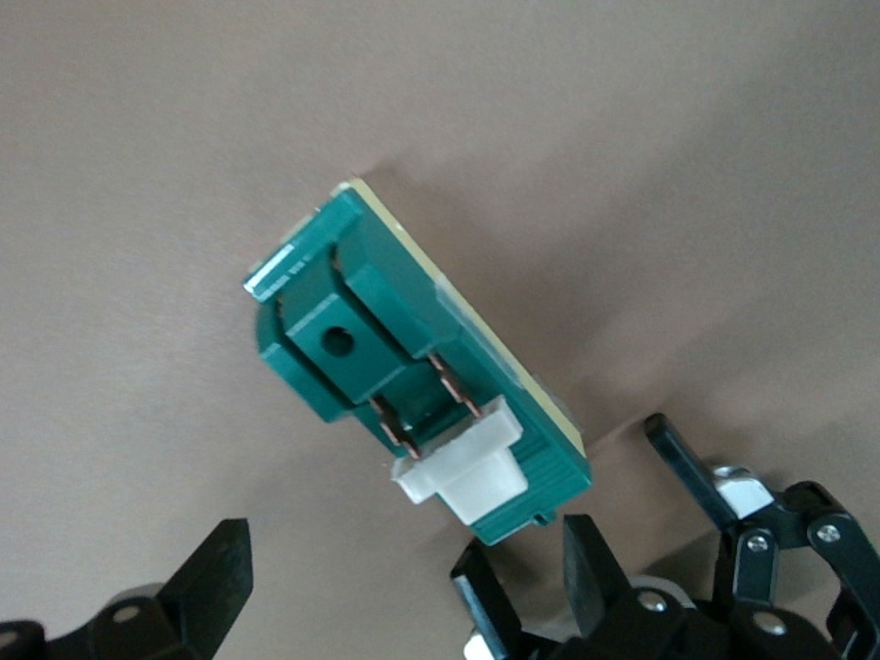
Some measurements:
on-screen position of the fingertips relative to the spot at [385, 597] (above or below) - above
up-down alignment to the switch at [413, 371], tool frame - 5.1 centimetres up
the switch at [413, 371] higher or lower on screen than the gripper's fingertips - higher
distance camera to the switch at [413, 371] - 14.6 centimetres
